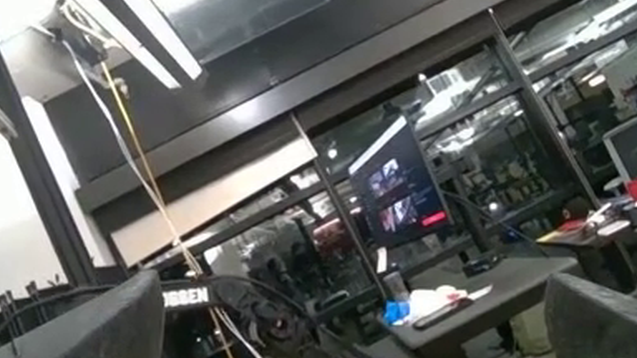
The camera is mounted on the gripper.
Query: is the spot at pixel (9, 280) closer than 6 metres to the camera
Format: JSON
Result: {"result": true}
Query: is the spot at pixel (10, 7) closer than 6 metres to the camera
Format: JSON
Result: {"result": true}
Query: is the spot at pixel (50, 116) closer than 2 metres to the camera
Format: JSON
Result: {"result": false}
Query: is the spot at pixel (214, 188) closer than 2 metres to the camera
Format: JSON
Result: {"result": false}
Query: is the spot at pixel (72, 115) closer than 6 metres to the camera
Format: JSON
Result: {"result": true}
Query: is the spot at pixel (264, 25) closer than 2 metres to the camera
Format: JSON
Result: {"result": false}
